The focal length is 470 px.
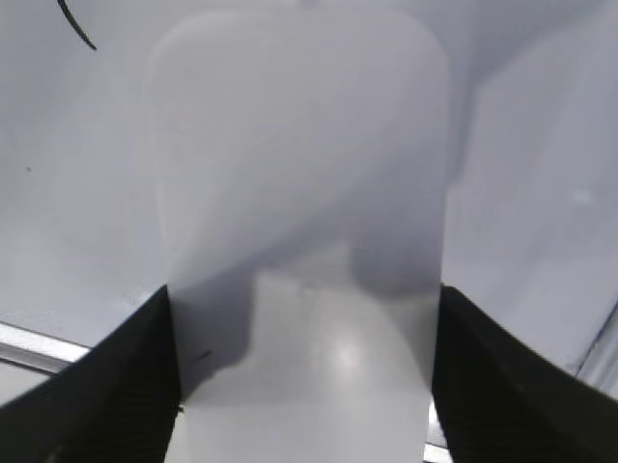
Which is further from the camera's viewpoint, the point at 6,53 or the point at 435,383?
the point at 6,53

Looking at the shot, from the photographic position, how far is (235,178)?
99 millimetres

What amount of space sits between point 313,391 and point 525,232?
151mm

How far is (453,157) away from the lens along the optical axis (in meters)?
0.214

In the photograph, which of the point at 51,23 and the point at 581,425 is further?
the point at 51,23

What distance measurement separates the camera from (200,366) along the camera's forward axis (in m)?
0.111

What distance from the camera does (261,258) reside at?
0.338 ft

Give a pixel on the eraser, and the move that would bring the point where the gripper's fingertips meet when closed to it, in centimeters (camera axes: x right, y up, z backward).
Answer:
(299, 240), offset (-0.1, 2.0, 1.9)

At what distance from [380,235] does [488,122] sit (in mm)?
132

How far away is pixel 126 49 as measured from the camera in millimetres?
198

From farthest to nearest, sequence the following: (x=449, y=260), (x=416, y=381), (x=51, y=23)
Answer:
1. (x=449, y=260)
2. (x=51, y=23)
3. (x=416, y=381)

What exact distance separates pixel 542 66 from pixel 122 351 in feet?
0.650

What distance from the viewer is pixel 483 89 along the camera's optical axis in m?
0.206

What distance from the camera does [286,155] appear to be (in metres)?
0.098

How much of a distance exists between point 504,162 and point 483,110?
1.02 inches

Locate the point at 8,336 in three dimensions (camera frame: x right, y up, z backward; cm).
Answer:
(-14.7, -5.9, -23.2)

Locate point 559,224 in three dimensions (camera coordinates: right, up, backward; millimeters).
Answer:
(114, -5, -220)

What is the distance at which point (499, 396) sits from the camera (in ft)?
0.249
